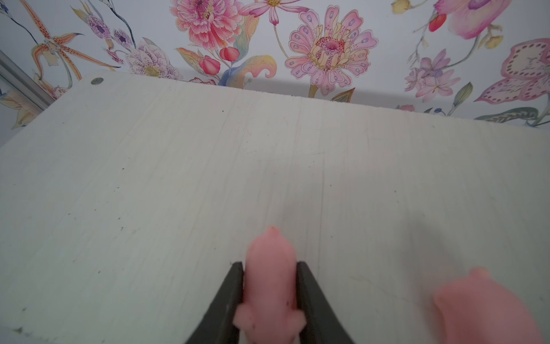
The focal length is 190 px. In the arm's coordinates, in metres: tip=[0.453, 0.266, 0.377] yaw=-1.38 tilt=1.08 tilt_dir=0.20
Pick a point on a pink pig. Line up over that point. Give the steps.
Pink pig: pixel (269, 286)
Where the gripper would land: (266, 272)
Offset right in the image: about 0.002 m
Offset up in the image: about -0.006 m
Image right, in the arm's axes = (cos(yaw), sin(yaw)) = (cos(-1.38), sin(-1.38)) = (0.190, -0.982)
Image up, in the arm's axes = (-sin(yaw), cos(yaw)) = (0.982, 0.190)
Move = offset right * image right + offset up * image up = 0.002 * (0.190, -0.982) + (-0.006) * (0.982, 0.190) = (-0.006, -0.003) m
New position = tip + move = (0.453, 0.266) + (-0.006, -0.003) = (0.447, 0.263) m
Distance to move = sqrt((-0.006)^2 + (-0.003)^2) = 0.007 m
Lined up before moving (within 0.02 m)? 0.007 < 0.02, so yes
